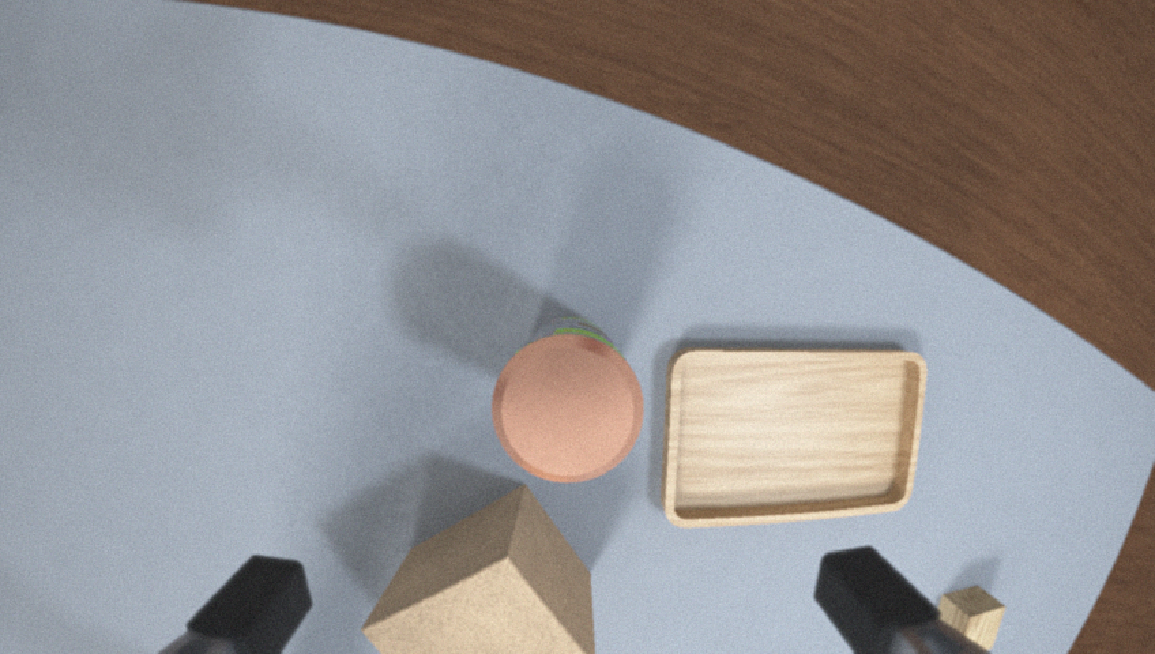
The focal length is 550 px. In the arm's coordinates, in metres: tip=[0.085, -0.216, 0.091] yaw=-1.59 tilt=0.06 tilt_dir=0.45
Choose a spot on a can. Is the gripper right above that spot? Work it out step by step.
Can: at (568, 403)
Where the gripper would land: (568, 430)
Gap right in the picture ≈ 0.000 m
Gap up in the picture ≈ 0.009 m
Picture right, in the arm's axes = (cos(yaw), sin(yaw)) = (cos(-1.59), sin(-1.59)) = (-0.019, -1.000)
Picture up, in the arm's axes = (-sin(yaw), cos(yaw)) = (1.000, -0.019)
Move = gap right × picture right + gap up × picture up = 0.000 × (-0.019, -1.000) + 0.009 × (1.000, -0.019) = (0.009, 0.000) m
Target = tip + move = (0.085, -0.216) + (0.009, 0.000) = (0.094, -0.216) m
Distance to move = √(0.009² + 0.000²) = 0.009 m
Lined up (within 0.02 m)? 0.009 < 0.02, so yes
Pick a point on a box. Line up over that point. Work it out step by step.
Box: at (489, 589)
Where the gripper would land: (568, 430)
Gap right in the picture ≈ -0.036 m
Gap up in the picture ≈ -0.085 m
Picture right, in the arm's axes = (cos(yaw), sin(yaw)) = (cos(-1.59), sin(-1.59)) = (-0.019, -1.000)
Picture up, in the arm's axes = (-sin(yaw), cos(yaw)) = (1.000, -0.019)
Move = gap right × picture right + gap up × picture up = -0.036 × (-0.019, -1.000) + (-0.085) × (1.000, -0.019) = (-0.084, 0.038) m
Target = tip + move = (0.085, -0.216) + (-0.084, 0.038) = (0.001, -0.178) m
Distance to move = √((-0.084)² + 0.038²) = 0.092 m
Already lined up (within 0.02 m)? 0.092 ≥ 0.02, so no
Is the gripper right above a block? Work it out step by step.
Block: at (973, 613)
Where the gripper would land: (568, 430)
Gap right in the picture ≈ 0.297 m
Gap up in the picture ≈ -0.185 m
Picture right, in the arm's axes = (cos(yaw), sin(yaw)) = (cos(-1.59), sin(-1.59)) = (-0.019, -1.000)
Picture up, in the arm's axes = (-sin(yaw), cos(yaw)) = (1.000, -0.019)
Move = gap right × picture right + gap up × picture up = 0.297 × (-0.019, -1.000) + (-0.185) × (1.000, -0.019) = (-0.191, -0.293) m
Target = tip + move = (0.085, -0.216) + (-0.191, -0.293) = (-0.106, -0.509) m
Distance to move = √((-0.191)² + (-0.293)²) = 0.350 m
Lined up (within 0.02 m)? 0.350 ≥ 0.02, so no
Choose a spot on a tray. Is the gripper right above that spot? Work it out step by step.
Tray: at (789, 433)
Where the gripper would land: (568, 430)
Gap right in the picture ≈ 0.134 m
Gap up in the picture ≈ -0.039 m
Picture right, in the arm's axes = (cos(yaw), sin(yaw)) = (cos(-1.59), sin(-1.59)) = (-0.019, -1.000)
Picture up, in the arm's axes = (-sin(yaw), cos(yaw)) = (1.000, -0.019)
Move = gap right × picture right + gap up × picture up = 0.134 × (-0.019, -1.000) + (-0.039) × (1.000, -0.019) = (-0.042, -0.133) m
Target = tip + move = (0.085, -0.216) + (-0.042, -0.133) = (0.043, -0.349) m
Distance to move = √((-0.042)² + (-0.133)²) = 0.139 m
Lined up (within 0.02 m)? 0.139 ≥ 0.02, so no
